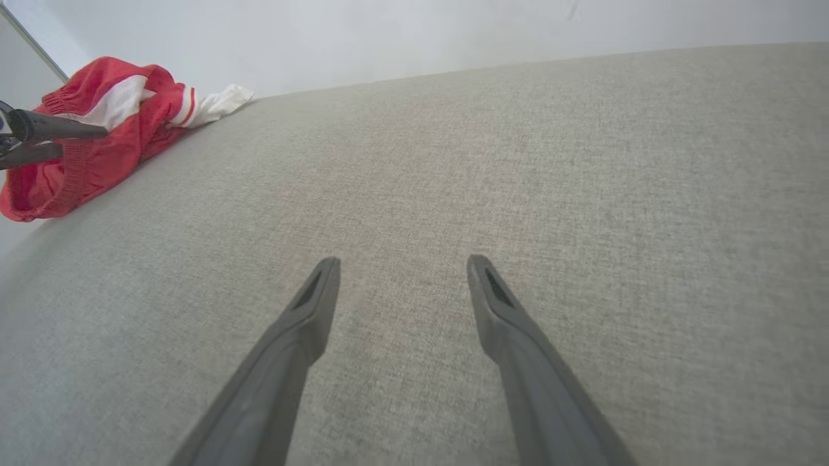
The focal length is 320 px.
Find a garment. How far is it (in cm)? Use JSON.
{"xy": [119, 96], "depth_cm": 31.0}
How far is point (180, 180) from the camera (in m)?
0.270
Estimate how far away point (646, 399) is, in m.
0.083
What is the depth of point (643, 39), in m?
0.360
